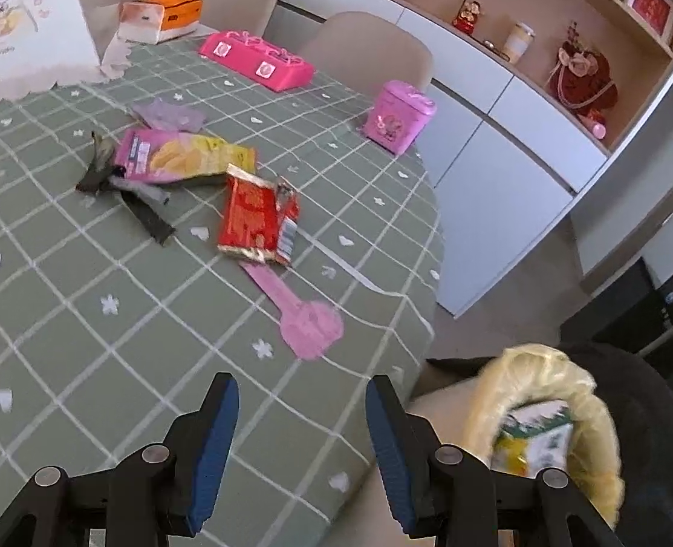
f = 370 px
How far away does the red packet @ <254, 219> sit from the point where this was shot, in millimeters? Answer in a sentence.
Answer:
The distance from the camera to the red packet @ <254, 219> is 286 millimeters.
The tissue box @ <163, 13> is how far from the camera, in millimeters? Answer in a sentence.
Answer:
The distance from the camera to the tissue box @ <163, 13> is 443 millimeters.
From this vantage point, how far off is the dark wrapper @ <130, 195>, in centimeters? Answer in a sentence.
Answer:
The dark wrapper @ <130, 195> appears at a camera distance of 26.0 centimeters.
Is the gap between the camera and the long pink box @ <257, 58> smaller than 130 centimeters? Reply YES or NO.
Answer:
YES
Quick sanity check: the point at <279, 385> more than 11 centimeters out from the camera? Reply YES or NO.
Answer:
YES
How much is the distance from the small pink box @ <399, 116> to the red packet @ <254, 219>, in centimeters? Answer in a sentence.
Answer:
Taking depth into account, the small pink box @ <399, 116> and the red packet @ <254, 219> are 30.6 centimeters apart.
